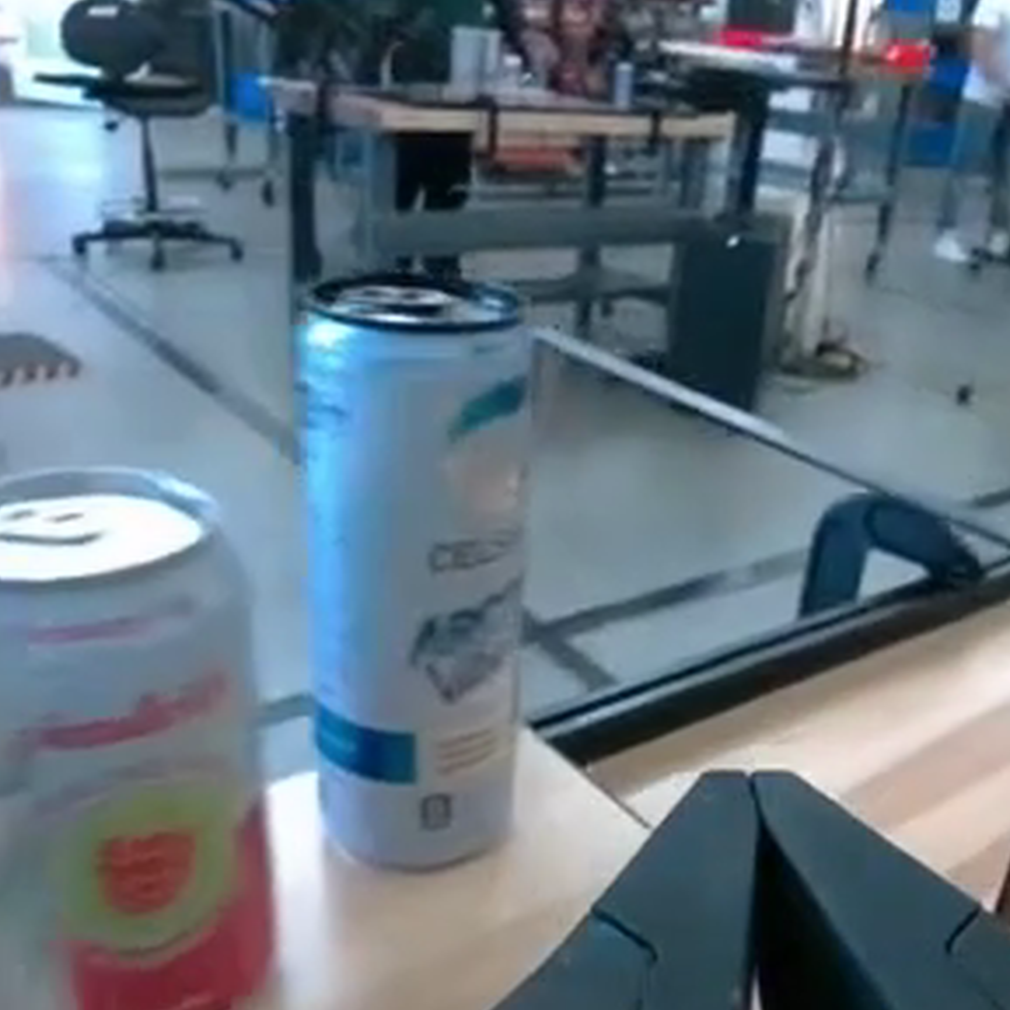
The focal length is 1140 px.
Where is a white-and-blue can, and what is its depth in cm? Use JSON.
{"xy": [414, 340], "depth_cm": 25.1}
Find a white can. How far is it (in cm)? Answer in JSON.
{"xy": [89, 550], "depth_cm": 21.2}
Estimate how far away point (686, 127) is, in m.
3.781
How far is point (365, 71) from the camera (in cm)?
343.2
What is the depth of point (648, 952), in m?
0.069
